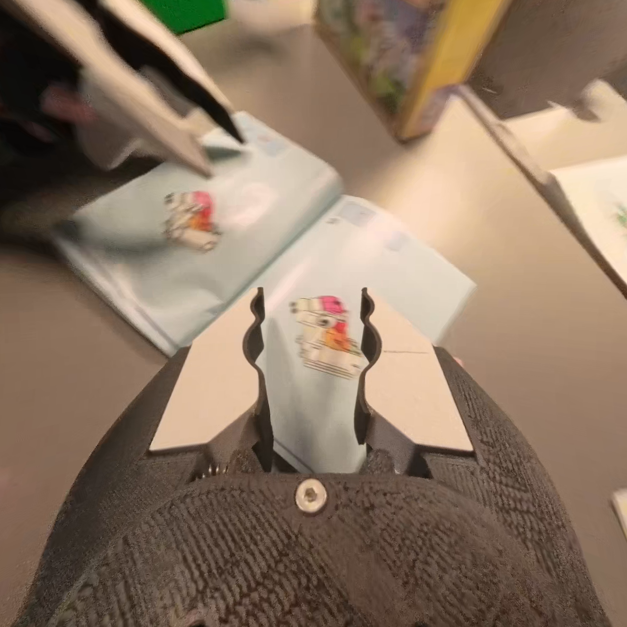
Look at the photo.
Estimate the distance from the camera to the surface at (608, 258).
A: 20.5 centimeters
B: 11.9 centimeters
A: 20.5 centimeters

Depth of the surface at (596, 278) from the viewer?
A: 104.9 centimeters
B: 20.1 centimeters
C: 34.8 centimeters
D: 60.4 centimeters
B: 20.1 centimeters

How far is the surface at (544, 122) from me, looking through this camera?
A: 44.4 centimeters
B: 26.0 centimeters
B: 26.0 centimeters

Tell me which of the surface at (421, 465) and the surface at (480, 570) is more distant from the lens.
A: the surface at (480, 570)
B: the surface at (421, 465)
B: the surface at (421, 465)

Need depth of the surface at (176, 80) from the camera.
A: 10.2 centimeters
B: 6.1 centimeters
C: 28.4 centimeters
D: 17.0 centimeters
D: 17.0 centimeters

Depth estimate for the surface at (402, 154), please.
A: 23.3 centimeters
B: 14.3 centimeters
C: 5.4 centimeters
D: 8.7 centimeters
A: 23.3 centimeters

